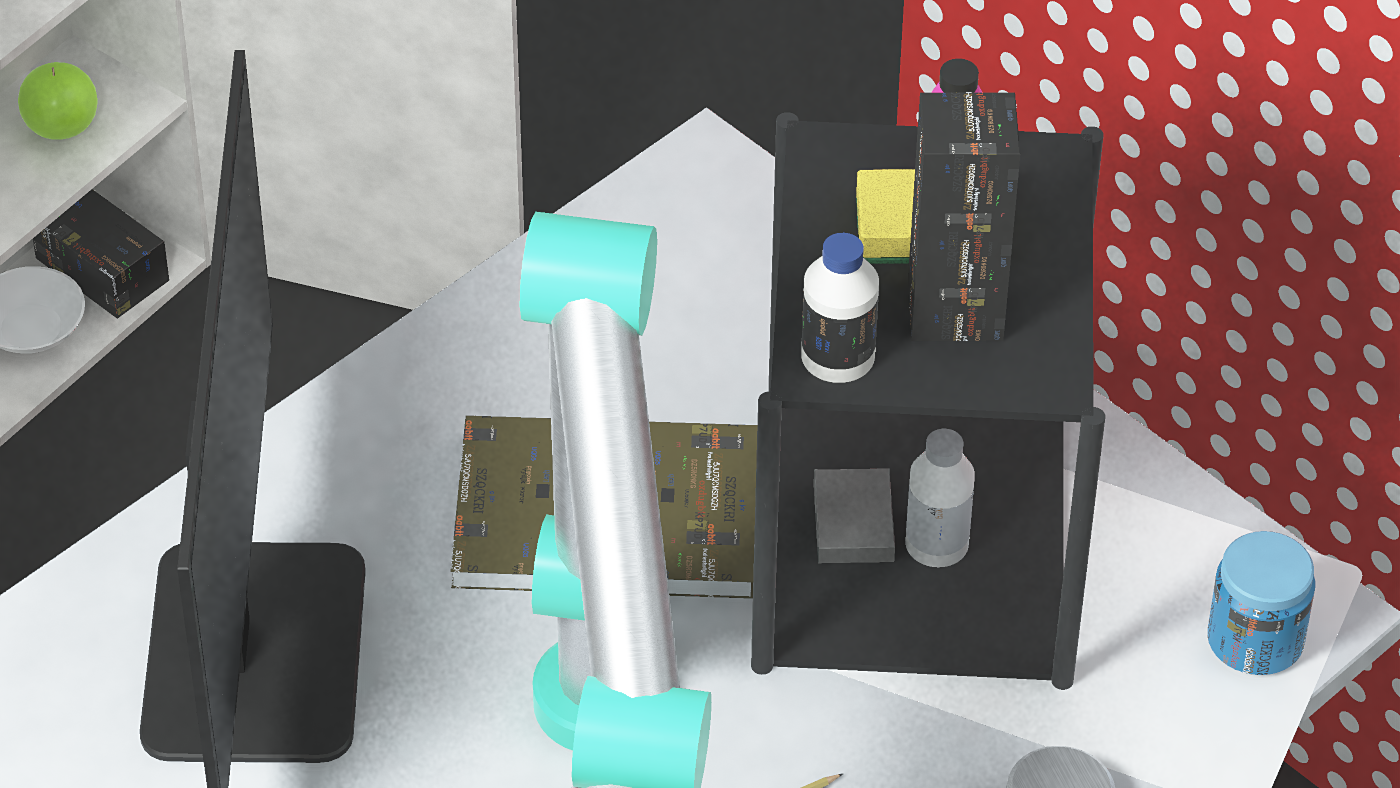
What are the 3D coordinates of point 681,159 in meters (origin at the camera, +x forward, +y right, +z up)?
(3.815, -0.017, 0.211)

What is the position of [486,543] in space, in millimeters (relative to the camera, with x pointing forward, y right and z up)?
(3493, -175, -123)

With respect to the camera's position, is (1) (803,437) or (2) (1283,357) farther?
(2) (1283,357)

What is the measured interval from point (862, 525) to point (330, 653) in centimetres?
44.9

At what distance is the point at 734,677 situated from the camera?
3.432 meters

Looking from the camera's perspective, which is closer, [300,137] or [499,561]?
[499,561]

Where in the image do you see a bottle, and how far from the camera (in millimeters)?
(840, 311), 3145 millimeters

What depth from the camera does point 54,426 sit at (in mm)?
4547

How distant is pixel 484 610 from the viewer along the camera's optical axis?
3475 millimetres

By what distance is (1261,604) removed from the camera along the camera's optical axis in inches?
132.55

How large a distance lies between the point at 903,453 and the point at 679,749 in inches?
28.26

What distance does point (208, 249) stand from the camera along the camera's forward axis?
4685 millimetres

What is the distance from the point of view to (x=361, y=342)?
462.9 cm

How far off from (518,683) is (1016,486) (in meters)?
0.458

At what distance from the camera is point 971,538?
3.518 metres

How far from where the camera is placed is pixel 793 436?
3.590 meters

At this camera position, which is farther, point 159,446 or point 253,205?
point 159,446

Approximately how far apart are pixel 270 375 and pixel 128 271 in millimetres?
191
